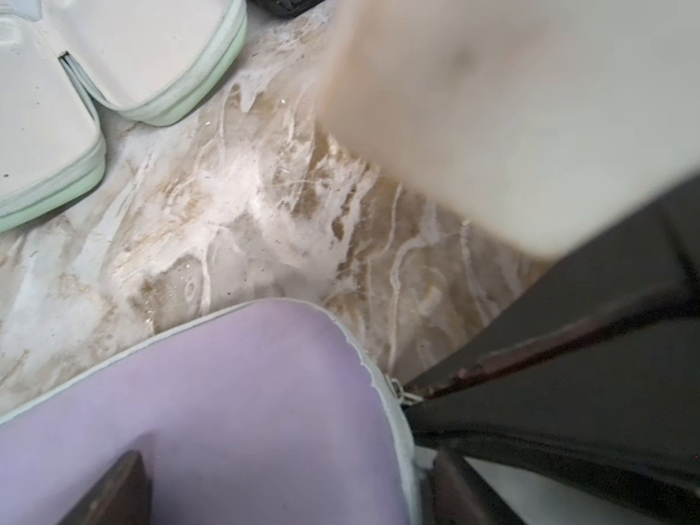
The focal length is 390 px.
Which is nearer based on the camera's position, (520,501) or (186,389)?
(186,389)

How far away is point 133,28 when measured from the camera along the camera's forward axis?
0.203m

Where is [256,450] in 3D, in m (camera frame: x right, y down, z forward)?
(-0.023, 0.042, 0.092)

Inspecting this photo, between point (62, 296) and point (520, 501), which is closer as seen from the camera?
point (520, 501)

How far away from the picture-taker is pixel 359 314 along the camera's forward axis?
0.144 meters

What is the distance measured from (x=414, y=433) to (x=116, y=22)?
0.840 ft

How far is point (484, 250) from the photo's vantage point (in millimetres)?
150

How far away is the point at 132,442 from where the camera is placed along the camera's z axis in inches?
3.68

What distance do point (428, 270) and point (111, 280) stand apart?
0.131m

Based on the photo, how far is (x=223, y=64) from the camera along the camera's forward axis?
17.8 cm

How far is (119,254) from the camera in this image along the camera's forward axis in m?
0.159

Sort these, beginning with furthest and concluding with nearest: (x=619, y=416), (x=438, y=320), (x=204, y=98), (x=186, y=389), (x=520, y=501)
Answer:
1. (x=204, y=98)
2. (x=438, y=320)
3. (x=520, y=501)
4. (x=186, y=389)
5. (x=619, y=416)

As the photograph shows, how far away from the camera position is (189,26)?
185 millimetres

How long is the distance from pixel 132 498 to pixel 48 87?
22.0cm

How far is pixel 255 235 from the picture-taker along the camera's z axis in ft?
0.519

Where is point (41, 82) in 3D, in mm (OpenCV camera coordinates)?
(-179, -98, 197)

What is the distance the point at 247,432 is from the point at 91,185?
0.145m

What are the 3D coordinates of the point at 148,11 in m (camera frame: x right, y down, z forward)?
(-0.113, -0.132, 0.199)

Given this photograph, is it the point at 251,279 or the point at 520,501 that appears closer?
the point at 520,501

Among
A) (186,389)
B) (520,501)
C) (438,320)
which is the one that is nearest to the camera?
(186,389)

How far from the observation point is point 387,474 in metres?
0.090
